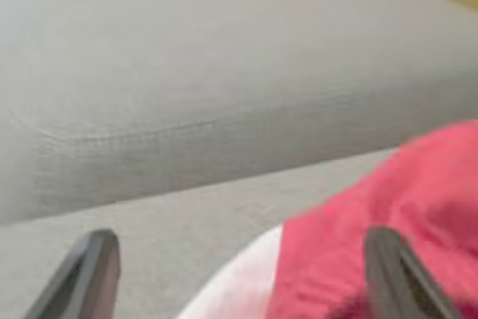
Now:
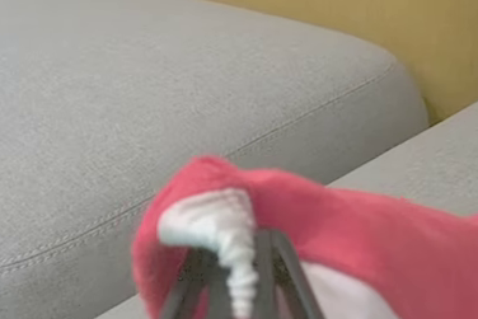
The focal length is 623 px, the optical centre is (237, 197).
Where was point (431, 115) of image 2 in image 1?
out of view
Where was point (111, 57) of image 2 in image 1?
out of view
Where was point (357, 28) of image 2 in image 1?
out of view
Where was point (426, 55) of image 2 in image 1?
out of view
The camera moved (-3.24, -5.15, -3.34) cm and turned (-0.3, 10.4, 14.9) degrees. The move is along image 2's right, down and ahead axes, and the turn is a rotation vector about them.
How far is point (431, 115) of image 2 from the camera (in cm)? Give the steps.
In image 1: out of view, so can't triangulate
Estimated depth ≈ 77.1 cm
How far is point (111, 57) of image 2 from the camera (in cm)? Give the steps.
In image 1: out of view, so can't triangulate
Estimated depth ≈ 69.9 cm
